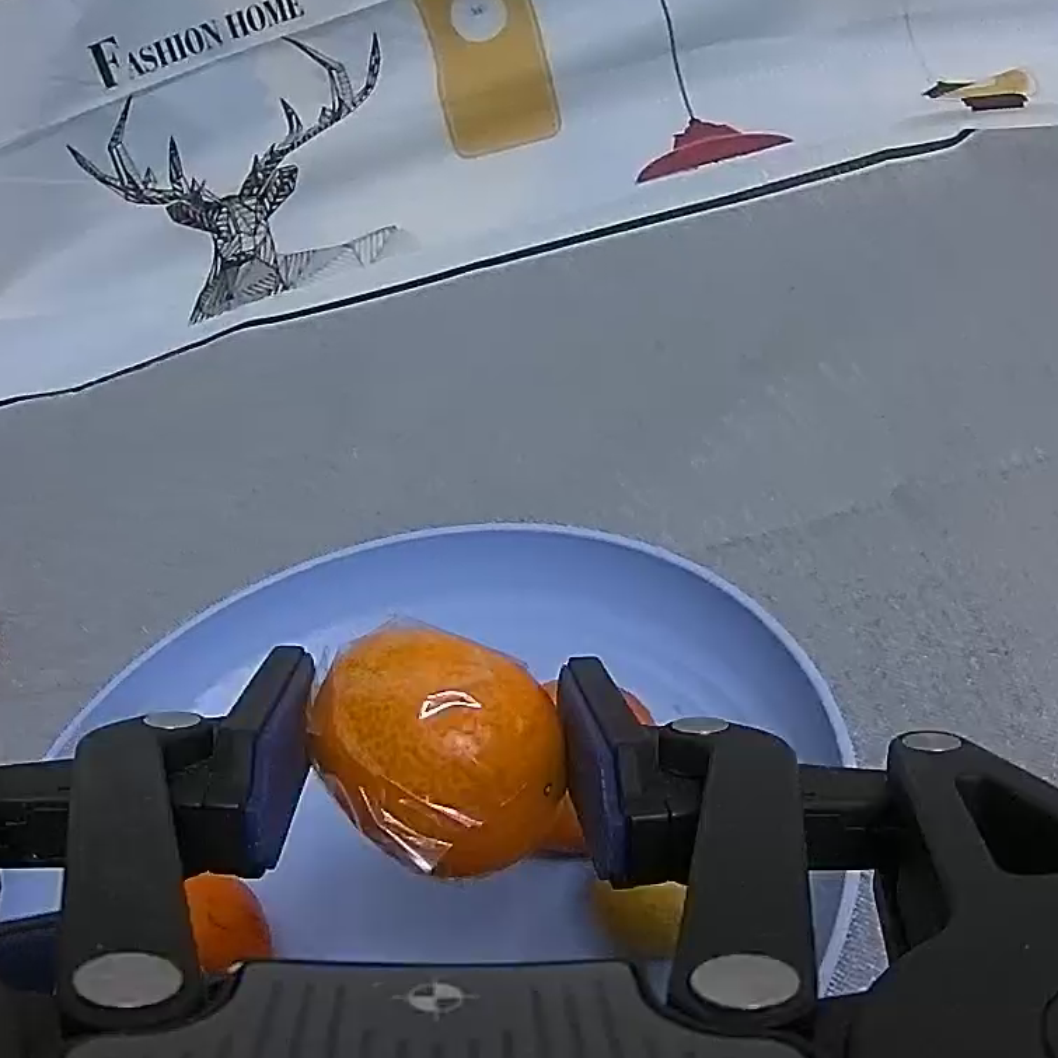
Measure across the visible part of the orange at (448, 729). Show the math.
Real span ≈ 2.9 cm
Endpoints: (387, 851), (489, 648)
Apparent span = √((489 - 387)² + (851 - 648)²) = 227 px
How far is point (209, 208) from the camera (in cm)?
57.8
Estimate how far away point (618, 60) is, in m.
0.533
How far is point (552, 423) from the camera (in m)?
0.359
